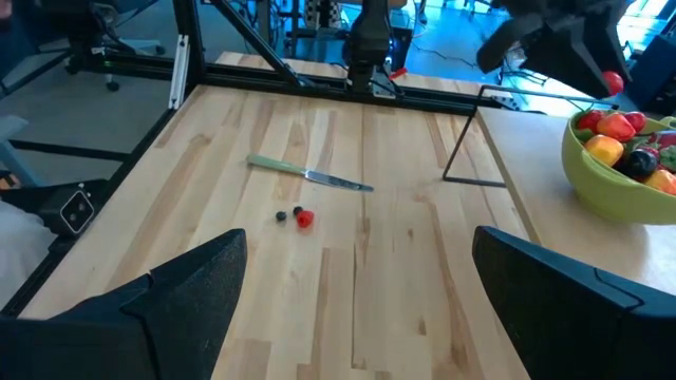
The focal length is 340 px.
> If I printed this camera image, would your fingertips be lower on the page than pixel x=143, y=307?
no
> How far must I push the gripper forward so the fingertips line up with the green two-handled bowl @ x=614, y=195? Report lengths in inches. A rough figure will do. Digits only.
7
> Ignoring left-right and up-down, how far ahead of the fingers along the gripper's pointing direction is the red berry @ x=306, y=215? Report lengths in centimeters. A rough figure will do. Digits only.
36
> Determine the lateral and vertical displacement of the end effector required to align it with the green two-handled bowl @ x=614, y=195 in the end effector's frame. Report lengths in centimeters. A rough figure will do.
right: 24 / down: 6
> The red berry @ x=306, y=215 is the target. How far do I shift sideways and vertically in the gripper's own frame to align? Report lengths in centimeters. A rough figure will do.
left: 5 / down: 16
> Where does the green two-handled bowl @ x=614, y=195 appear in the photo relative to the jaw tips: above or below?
above
